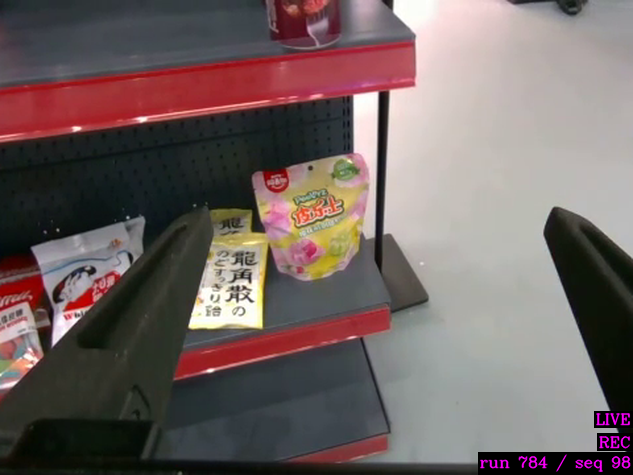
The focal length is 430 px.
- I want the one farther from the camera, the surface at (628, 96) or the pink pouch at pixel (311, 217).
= surface at (628, 96)
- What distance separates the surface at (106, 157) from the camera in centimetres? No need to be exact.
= 74
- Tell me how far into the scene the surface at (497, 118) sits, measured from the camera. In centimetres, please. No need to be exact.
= 197
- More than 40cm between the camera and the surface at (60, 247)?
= yes
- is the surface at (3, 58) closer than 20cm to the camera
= no
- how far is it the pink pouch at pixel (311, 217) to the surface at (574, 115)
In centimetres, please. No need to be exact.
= 186
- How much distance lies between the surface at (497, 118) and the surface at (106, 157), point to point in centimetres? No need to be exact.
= 176
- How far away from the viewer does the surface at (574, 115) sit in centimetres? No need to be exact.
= 196
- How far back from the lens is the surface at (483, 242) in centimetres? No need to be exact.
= 150
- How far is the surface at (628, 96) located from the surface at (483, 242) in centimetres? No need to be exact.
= 130
